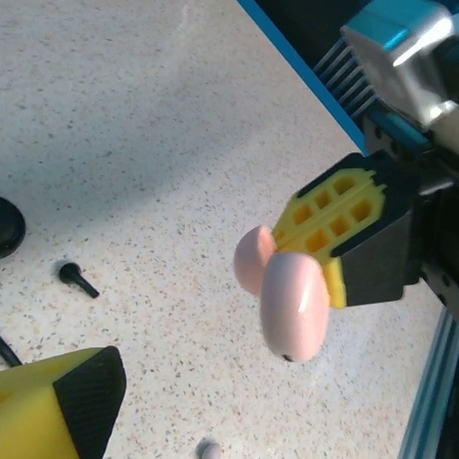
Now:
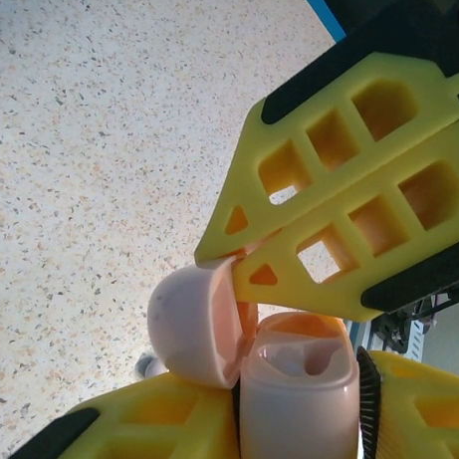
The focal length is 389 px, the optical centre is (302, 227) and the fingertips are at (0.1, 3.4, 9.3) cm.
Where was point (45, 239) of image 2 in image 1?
[150, 327]
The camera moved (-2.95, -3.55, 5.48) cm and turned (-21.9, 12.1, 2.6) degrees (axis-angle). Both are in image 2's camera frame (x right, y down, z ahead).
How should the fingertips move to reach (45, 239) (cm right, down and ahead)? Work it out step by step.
Same point in image 1: (150, 327)
Lens distortion: small
With the camera's turn undone = (150, 327) rotated by (21.9, -12.1, -2.6) degrees = (53, 187)
Shift in y = 187 - 239 = -52 px
Pixels from centre = 187 - 227 = -40 px
Depth = (focal length * move down - pixels from centre * move ahead) / shift = (389 * (-3.55) - (-40) * 5.48) / (-52) = (-1380.95 - (-219.2)) / (-52) = -1161.75 / (-52) = 22.3 cm
Right of the camera ≈ -14.9 cm
Down from the camera ≈ 0.7 cm
Offset = (right, down, depth) - fingertips = (-14.9, 0.7, 22.3) - (0.1, 3.4, 9.3) = (-15.0, -2.7, 13.0) cm
Between the fingers? no
